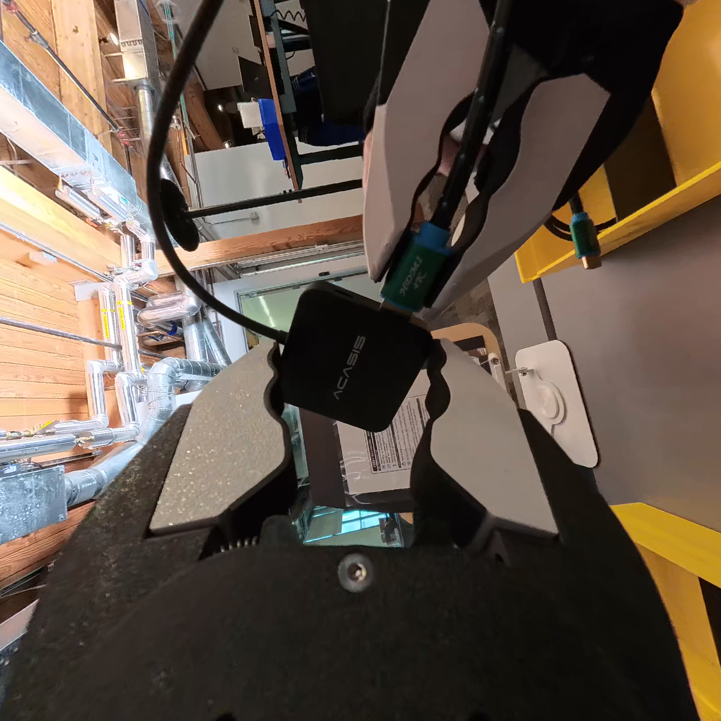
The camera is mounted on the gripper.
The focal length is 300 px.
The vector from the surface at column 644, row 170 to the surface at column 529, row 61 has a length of 32.4 cm.
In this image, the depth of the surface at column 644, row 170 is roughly 31.7 cm.
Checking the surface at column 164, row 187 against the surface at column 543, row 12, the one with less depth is the surface at column 543, row 12.
